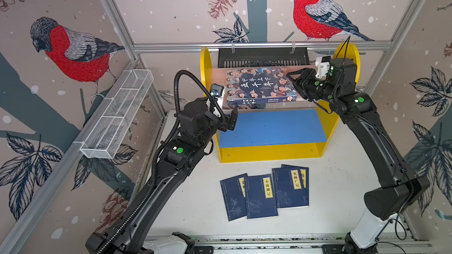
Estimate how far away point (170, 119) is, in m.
1.219
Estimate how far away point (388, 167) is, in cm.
46.4
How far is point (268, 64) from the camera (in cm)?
107.0
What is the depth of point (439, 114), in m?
0.708
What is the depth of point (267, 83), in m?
0.720
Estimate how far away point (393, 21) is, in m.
0.875
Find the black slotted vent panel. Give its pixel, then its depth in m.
(229, 58), 0.949 m
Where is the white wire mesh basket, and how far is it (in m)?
(109, 132), 0.734 m
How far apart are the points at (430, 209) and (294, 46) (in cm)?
83.7
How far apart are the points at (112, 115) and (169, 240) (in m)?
0.511
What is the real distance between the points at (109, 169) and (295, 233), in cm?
78.7
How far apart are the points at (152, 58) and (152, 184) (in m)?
0.768
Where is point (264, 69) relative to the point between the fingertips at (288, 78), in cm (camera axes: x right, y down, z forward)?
-8.1, -4.7, 5.1
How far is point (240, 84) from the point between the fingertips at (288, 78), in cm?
17.0
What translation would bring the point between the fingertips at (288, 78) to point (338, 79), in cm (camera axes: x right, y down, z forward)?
10.1, 4.7, -17.7
